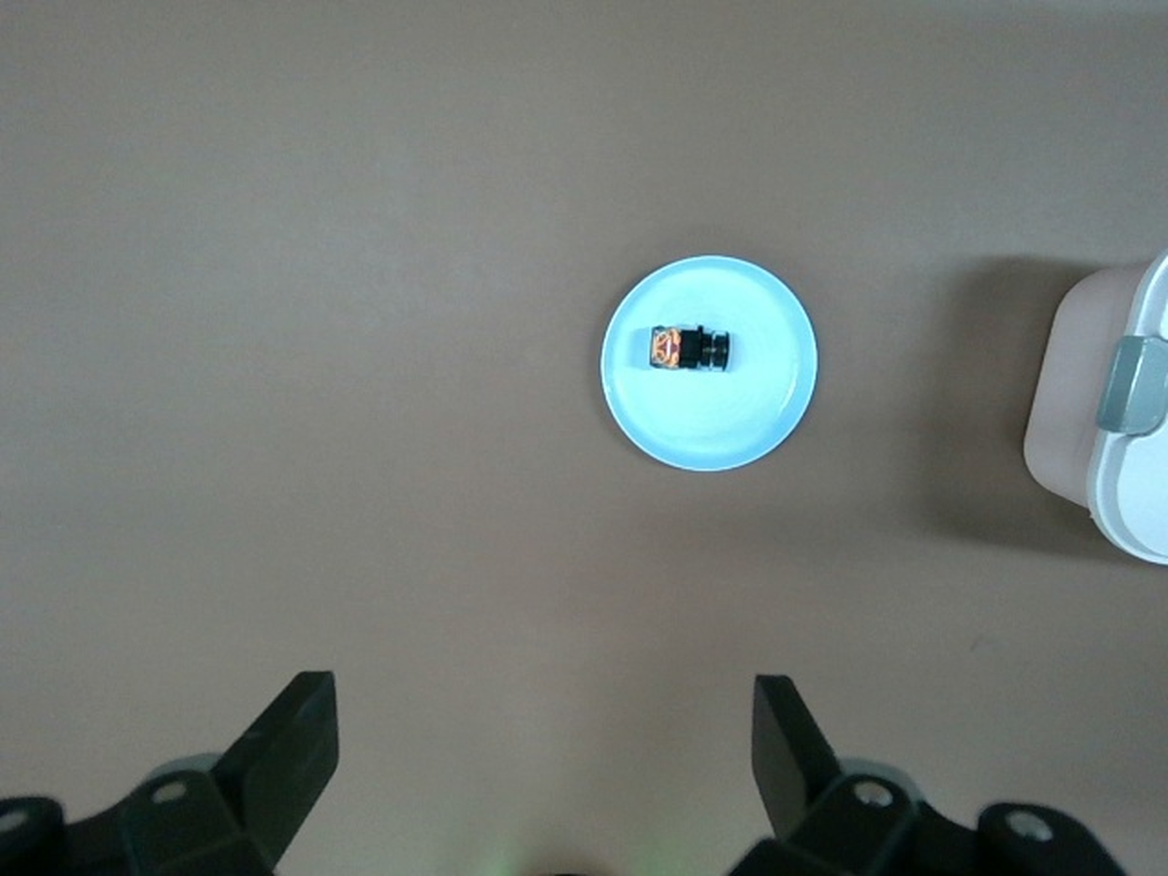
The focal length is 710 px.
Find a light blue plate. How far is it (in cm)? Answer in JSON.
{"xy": [699, 420], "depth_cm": 63.5}
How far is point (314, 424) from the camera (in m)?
0.655
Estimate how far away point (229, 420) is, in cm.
65.7
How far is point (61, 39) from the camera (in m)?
0.608
